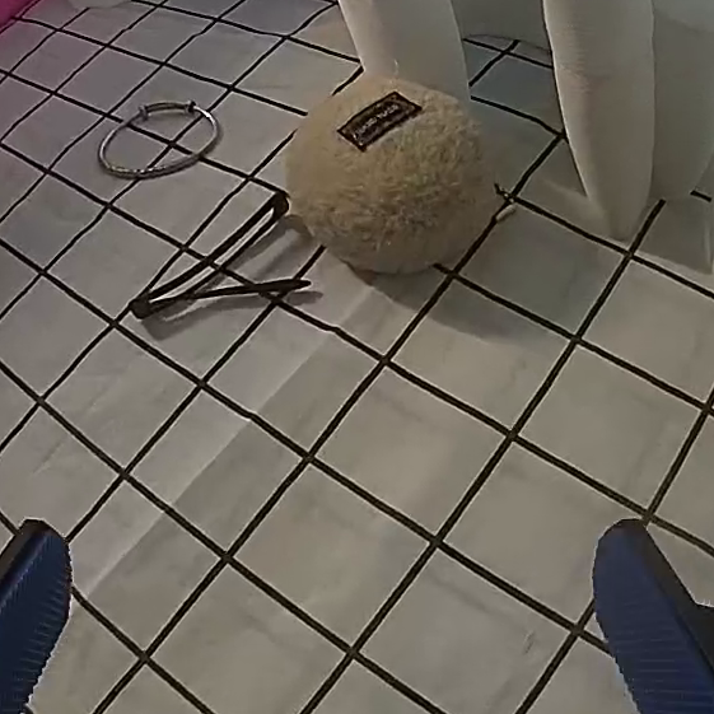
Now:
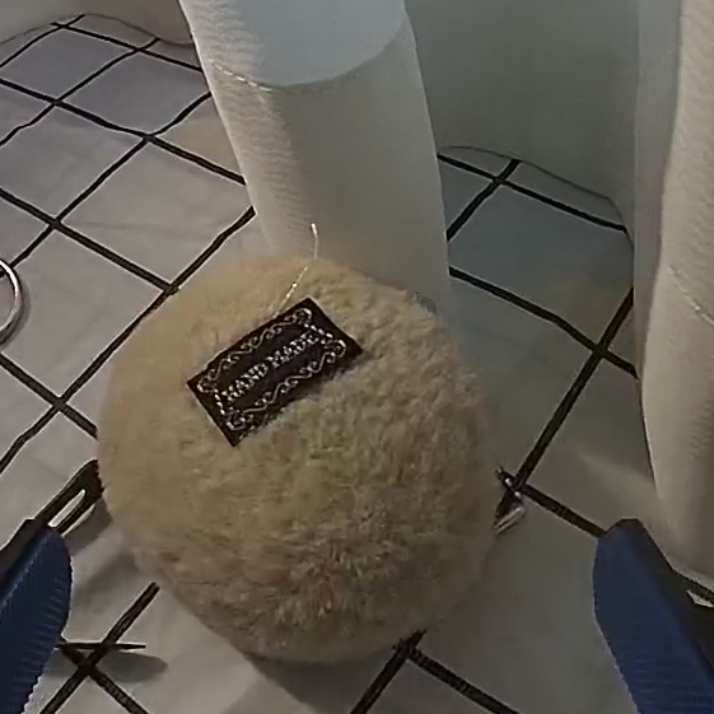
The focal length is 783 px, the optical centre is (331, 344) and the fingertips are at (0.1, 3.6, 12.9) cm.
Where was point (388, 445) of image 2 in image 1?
[435, 144]
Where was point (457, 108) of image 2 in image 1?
[472, 9]
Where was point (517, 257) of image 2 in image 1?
[514, 91]
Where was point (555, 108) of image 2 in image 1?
[531, 7]
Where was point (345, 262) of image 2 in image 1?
[412, 80]
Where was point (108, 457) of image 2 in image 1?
[294, 173]
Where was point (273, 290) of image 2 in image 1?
[376, 90]
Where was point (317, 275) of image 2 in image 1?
[398, 83]
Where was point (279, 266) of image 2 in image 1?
[378, 81]
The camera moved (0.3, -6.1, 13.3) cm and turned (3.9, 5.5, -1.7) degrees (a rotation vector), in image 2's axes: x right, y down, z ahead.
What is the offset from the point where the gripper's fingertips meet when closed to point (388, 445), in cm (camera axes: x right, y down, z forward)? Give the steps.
Same point in image 1: (435, 144)
Lens distortion: small
Corrected for the turn = (435, 144) rotated by (-3.9, -5.5, 1.7) degrees = (363, 203)
Shift in y = 203 - 445 = -242 px
Pixels from centre = 203 - 344 = -141 px
Depth = (focal length * move down - pixels from centre * move ahead) / shift = (783 * (-6.1) - (-141) * 13.3) / (-242) = (-4776.3 - (-1875.3)) / (-242) = -2901 / (-242) = 12.0 cm
Right of the camera = (x - centre x) * depth / focal length = (388 - 331) * 12.0 / 783 = 0.9 cm
Down from the camera = (y - centre y) * depth / focal length = (445 - 344) * 12.0 / 783 = 1.5 cm
From the fingertips = (right, down, depth) - fingertips = (0.9, 1.5, 12.0) - (0.1, 3.6, 12.9) = (0.8, -2.1, -0.9) cm
If I closed now, would that point be between the fingertips? no
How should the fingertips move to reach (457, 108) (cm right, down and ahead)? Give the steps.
Same point in image 1: (472, 9)
Lens distortion: too large to triangulate
Depth ≈ 20.6 cm
Right of the camera ≈ 3.4 cm
Down from the camera ≈ -6.5 cm
From the fingertips = (right, down, depth) - fingertips = (3.4, -6.5, 20.6) - (0.1, 3.6, 12.9) = (3.3, -10.1, 7.7) cm
If I closed now, would that point be between the fingertips? no
